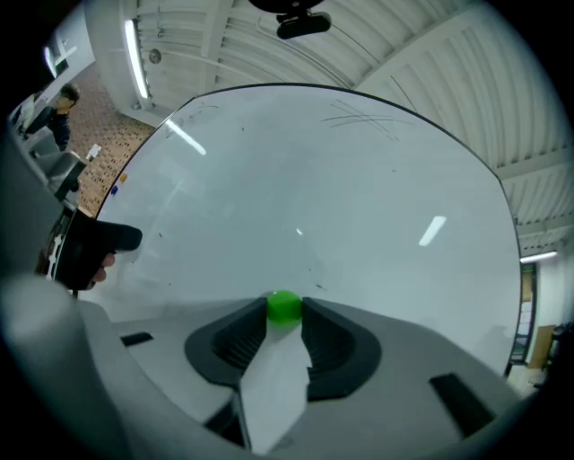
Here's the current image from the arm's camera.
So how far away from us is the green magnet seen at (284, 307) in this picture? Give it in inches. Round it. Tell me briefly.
The green magnet seen at (284, 307) is at a depth of 4 inches.
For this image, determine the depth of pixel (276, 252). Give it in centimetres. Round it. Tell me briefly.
The range from the camera to pixel (276, 252) is 13 centimetres.
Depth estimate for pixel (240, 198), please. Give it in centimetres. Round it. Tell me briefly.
Along the camera's viewing axis, pixel (240, 198) is 15 centimetres out.
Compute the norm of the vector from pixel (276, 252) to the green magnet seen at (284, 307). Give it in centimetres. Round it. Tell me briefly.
The estimated distance from the green magnet seen at (284, 307) to pixel (276, 252) is 5 centimetres.
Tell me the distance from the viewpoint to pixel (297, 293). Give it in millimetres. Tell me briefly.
The depth of pixel (297, 293) is 116 millimetres.
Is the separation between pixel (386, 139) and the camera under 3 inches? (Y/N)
N
